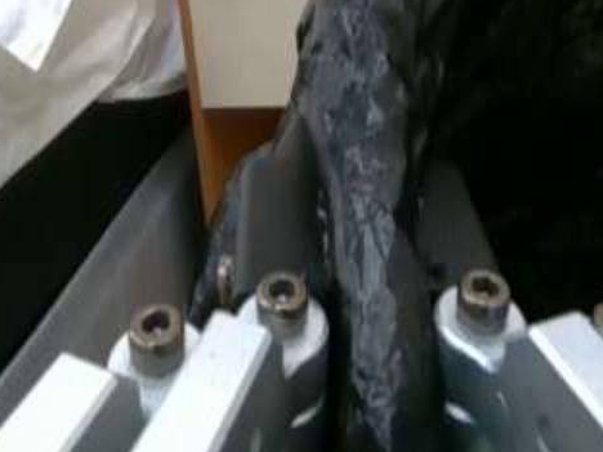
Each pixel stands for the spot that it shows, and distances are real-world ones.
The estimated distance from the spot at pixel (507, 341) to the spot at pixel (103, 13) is 20 inches.
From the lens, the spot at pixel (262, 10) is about 26 inches away.
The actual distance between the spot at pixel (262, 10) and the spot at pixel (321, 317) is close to 24 inches.
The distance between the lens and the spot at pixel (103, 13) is 21 inches.
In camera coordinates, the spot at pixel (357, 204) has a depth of 4 inches.
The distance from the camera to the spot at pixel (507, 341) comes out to 3 inches.
